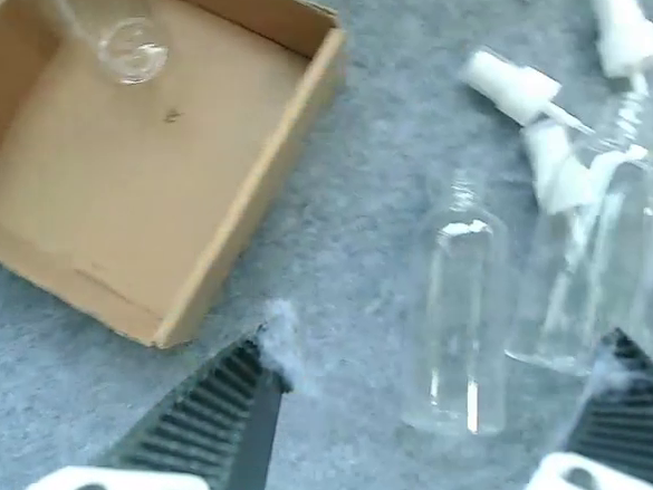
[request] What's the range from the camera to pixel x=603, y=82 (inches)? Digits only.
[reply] 9.6
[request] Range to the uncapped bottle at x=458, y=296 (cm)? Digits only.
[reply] 23.6
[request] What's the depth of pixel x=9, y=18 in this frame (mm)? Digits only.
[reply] 235
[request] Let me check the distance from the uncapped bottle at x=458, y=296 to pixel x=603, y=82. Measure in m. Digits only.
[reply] 0.124
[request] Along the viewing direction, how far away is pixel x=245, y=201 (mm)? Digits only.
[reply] 212
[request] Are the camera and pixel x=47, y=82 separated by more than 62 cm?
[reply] No.
